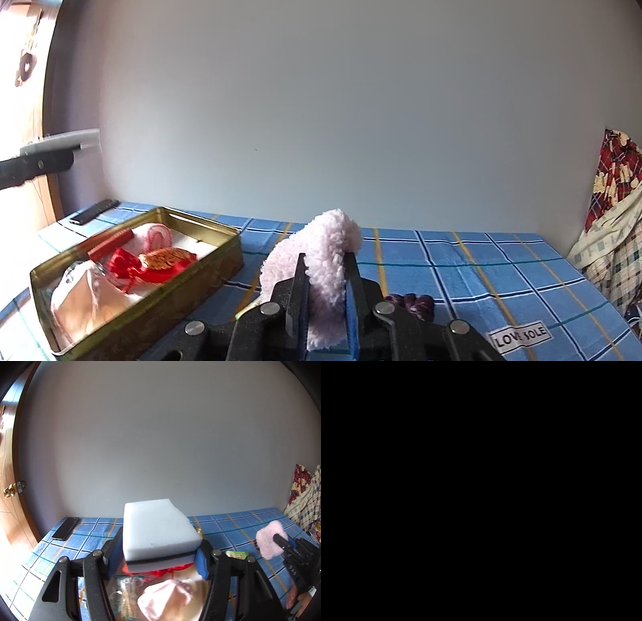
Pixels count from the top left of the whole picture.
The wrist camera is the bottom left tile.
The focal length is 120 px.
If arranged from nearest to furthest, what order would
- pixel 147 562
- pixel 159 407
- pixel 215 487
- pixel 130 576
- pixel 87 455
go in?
pixel 147 562, pixel 130 576, pixel 159 407, pixel 87 455, pixel 215 487

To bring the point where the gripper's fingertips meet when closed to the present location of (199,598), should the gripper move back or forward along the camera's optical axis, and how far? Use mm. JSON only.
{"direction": "forward", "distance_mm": 33}

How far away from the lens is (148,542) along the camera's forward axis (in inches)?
3.22

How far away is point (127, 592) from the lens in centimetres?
17.0

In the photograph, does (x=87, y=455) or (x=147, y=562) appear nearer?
(x=147, y=562)

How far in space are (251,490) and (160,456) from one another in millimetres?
452

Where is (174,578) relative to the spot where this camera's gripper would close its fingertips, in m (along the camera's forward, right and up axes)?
(0.098, 0.041, -0.147)

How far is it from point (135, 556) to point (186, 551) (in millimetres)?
37

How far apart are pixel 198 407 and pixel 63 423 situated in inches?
22.33

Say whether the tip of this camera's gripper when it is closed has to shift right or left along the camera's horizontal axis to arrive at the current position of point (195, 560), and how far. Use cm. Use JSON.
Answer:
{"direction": "right", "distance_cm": 3.2}

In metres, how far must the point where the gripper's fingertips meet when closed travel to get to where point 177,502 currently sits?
0.359

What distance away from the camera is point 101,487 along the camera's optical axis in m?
0.455

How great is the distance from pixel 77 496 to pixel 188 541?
0.535 metres

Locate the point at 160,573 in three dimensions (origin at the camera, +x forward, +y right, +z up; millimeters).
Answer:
(215, 7, -155)

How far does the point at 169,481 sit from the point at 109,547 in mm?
390

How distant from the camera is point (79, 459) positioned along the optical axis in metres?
0.414

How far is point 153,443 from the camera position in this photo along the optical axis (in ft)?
1.318

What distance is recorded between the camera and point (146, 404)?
0.348 meters

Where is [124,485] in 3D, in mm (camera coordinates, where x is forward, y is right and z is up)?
(454, -122, 44)

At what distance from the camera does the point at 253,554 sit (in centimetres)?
25.1

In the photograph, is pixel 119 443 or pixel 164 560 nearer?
pixel 164 560

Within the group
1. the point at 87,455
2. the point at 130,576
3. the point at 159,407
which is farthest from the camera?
the point at 87,455

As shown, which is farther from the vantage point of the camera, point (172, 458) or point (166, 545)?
point (172, 458)

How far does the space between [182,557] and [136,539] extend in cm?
3.7

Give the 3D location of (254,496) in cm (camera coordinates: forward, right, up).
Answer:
(47.3, 49.5, 0.5)

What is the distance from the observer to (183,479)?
17.65 inches

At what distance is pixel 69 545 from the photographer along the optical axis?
313 millimetres
